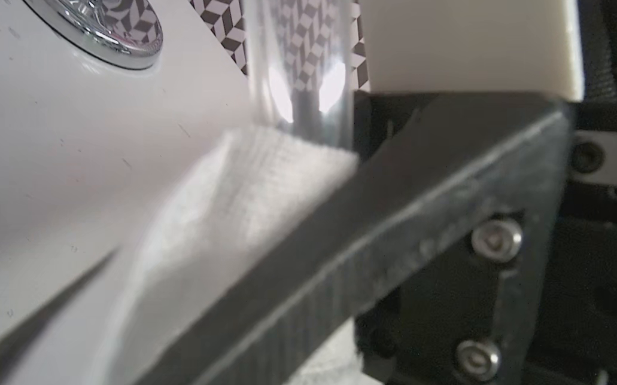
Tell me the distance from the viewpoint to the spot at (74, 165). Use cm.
~27.8 cm

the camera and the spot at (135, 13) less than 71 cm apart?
yes

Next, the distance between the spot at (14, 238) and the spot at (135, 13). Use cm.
~27.1 cm

